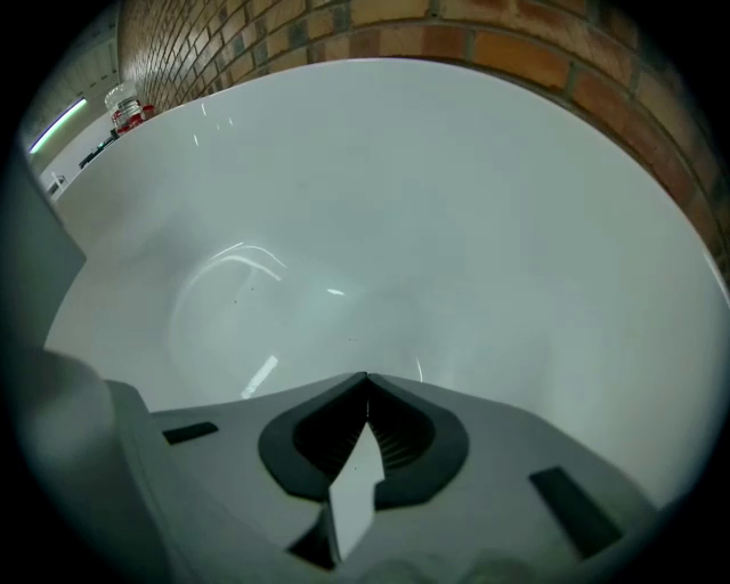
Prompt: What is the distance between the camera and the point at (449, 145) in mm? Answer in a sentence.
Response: Looking through the camera, the point at (449, 145) is about 138 mm away.

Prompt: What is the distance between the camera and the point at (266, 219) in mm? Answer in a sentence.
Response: Looking through the camera, the point at (266, 219) is about 392 mm away.

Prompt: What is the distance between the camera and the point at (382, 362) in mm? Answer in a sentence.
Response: Looking through the camera, the point at (382, 362) is about 320 mm away.

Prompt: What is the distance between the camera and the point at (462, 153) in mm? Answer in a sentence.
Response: Looking through the camera, the point at (462, 153) is about 136 mm away.

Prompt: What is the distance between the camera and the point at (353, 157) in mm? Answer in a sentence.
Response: Looking through the camera, the point at (353, 157) is about 205 mm away.

